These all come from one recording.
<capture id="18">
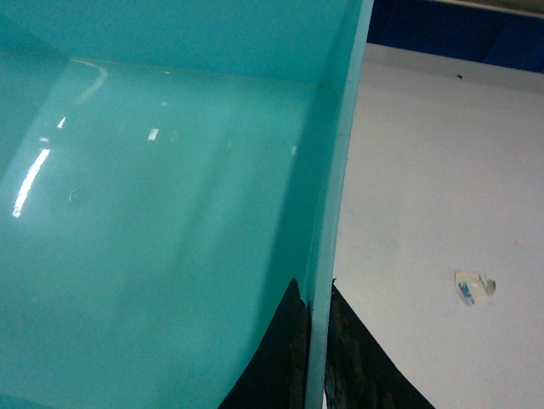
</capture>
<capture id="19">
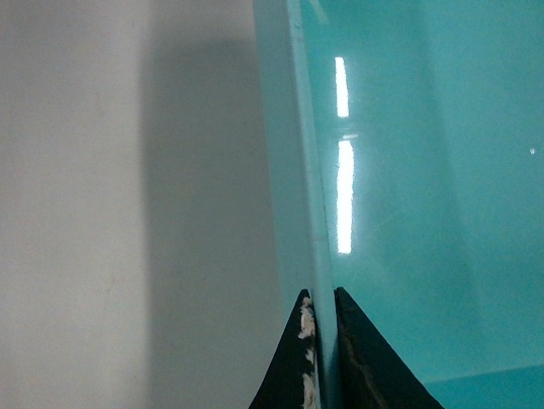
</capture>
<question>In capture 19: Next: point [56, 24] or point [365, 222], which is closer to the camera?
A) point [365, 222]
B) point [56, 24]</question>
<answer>A</answer>
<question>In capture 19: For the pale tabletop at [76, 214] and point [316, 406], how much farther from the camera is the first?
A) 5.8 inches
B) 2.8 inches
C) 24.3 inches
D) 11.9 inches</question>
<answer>A</answer>
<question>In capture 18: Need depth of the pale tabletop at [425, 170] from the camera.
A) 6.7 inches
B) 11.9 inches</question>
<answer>B</answer>
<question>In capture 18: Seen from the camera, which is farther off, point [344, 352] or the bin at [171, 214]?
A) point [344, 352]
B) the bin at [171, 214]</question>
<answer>B</answer>
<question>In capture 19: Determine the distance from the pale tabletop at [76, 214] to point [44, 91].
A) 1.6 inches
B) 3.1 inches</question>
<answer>B</answer>
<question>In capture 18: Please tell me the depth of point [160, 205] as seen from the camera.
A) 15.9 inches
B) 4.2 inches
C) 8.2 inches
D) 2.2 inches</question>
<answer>C</answer>
